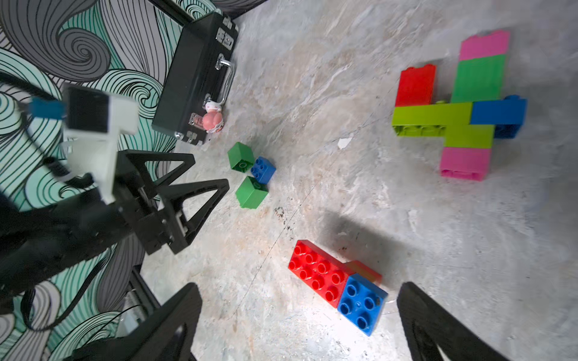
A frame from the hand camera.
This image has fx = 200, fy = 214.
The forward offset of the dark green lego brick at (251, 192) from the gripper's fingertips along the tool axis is 217 millimeters.
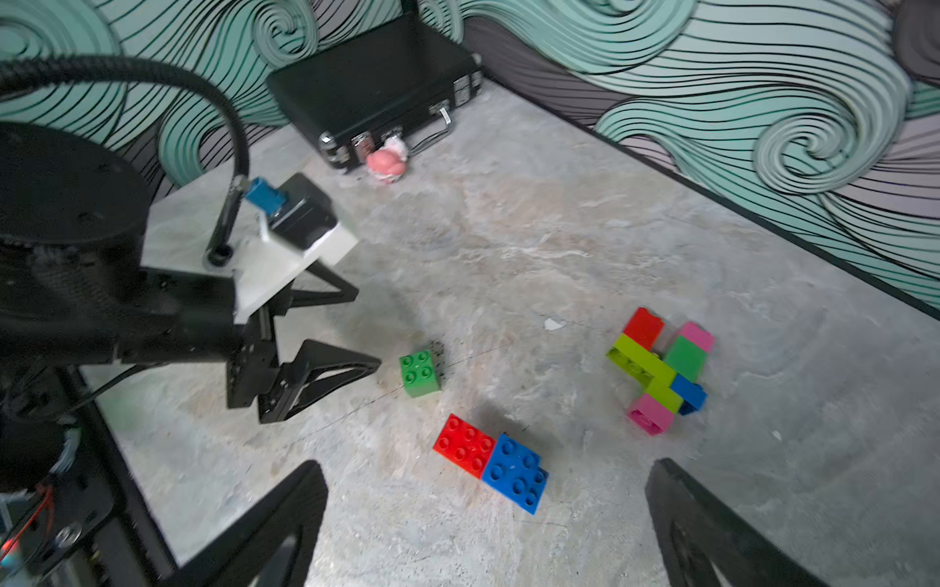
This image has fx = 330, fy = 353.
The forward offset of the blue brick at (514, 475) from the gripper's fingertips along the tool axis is 98 millimeters.
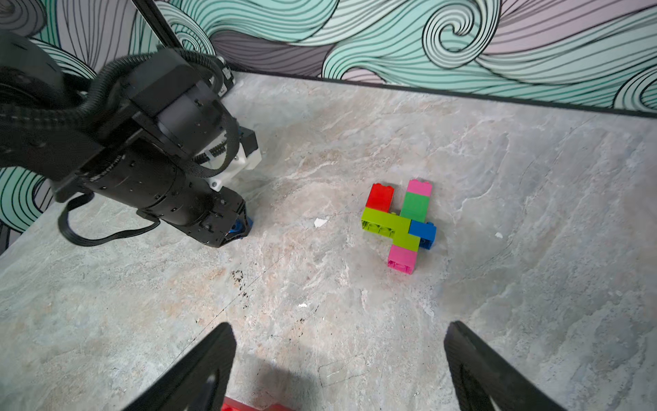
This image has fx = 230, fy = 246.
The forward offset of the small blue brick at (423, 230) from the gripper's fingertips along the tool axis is 194 millimeters.
